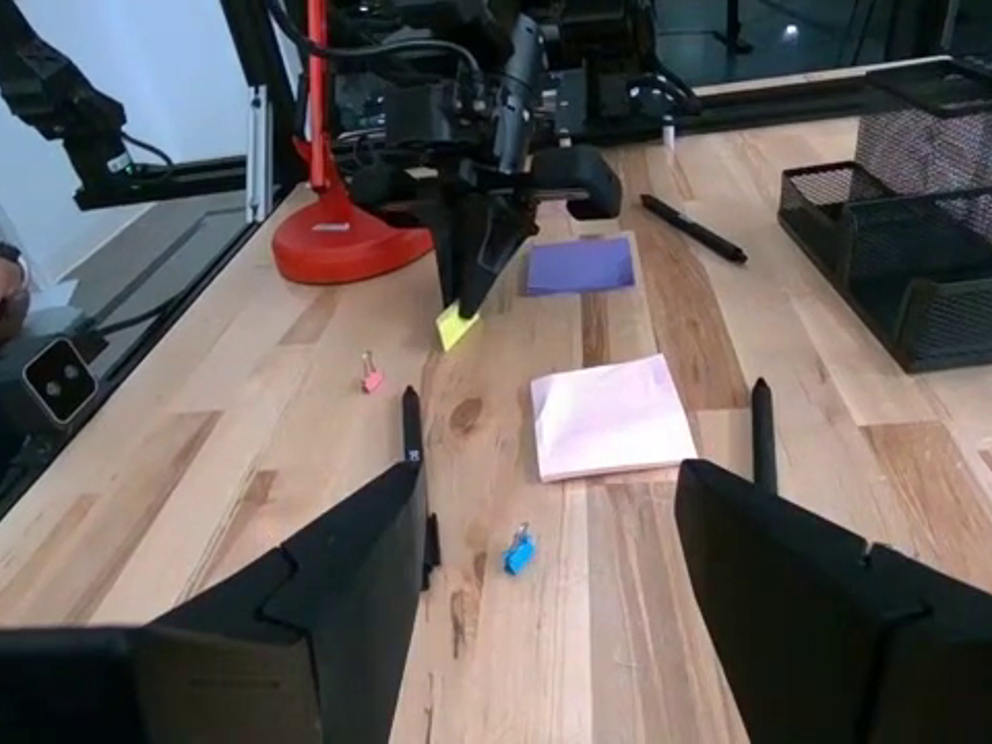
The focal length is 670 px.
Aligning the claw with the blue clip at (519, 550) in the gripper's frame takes 0.004 metres left and 0.119 metres down.
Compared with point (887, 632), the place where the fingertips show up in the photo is higher.
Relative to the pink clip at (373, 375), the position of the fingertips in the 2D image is lower.
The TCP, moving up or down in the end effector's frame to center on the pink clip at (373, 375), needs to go 0.094 metres down.
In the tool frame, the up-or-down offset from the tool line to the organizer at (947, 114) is 0.061 metres up.
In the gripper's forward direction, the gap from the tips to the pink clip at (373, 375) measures 0.297 metres.
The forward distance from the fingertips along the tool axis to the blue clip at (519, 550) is 0.148 metres.
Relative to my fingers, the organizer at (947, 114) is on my right.
